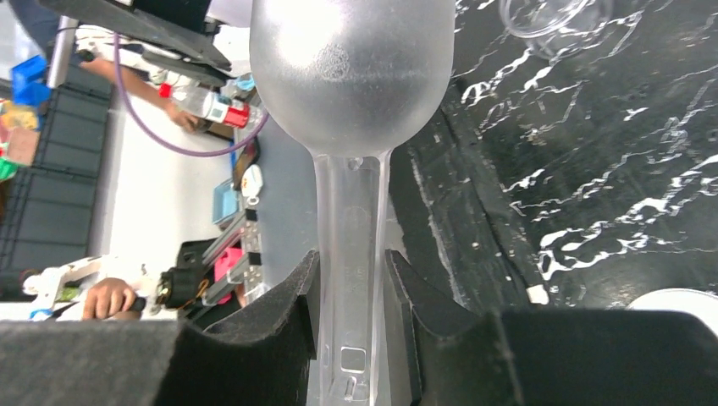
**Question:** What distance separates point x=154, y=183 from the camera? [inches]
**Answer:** 91.4 inches

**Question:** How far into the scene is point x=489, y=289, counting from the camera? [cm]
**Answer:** 39.1 centimeters

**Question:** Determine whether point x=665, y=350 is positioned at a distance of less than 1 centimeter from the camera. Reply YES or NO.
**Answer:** NO

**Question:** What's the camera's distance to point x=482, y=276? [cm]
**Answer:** 40.0 centimeters

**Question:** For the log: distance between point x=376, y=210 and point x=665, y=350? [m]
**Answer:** 0.099 meters

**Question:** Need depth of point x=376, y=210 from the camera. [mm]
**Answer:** 128 millimeters

